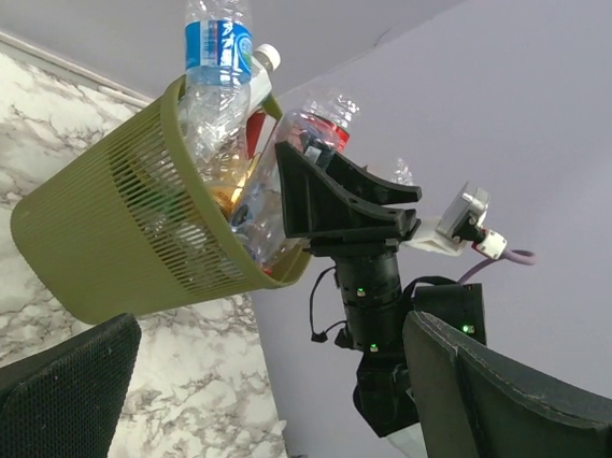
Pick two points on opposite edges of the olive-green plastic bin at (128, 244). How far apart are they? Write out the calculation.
True span ≈ 20.1 cm
Opposite edges: (89, 148), (198, 302)
Apparent span = √((198 − 89)² + (302 − 148)²) = 189 px
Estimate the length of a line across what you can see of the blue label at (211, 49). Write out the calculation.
True span ≈ 6.0 cm
Opposite edges: (185, 49), (252, 49)
Apparent span = 252 − 185 = 67 px
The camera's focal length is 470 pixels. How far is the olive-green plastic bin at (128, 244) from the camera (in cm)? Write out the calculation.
Distance from the camera = focal length × true span / apparent span = 470 × 20.1 / 189 = 50.0 cm
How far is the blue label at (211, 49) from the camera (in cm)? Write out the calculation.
Distance from the camera = focal length × true span / apparent span = 470 × 6.0 / 67 = 42.1 cm
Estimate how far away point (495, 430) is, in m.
0.09
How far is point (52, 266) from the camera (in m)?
0.56
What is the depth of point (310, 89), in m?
0.98
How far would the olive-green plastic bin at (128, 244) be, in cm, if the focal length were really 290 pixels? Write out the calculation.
Distance from the camera = focal length × true span / apparent span = 290 × 20.1 / 189 = 30.8 cm
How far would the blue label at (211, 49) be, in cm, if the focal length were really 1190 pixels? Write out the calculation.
Distance from the camera = focal length × true span / apparent span = 1190 × 6.0 / 67 = 106.6 cm
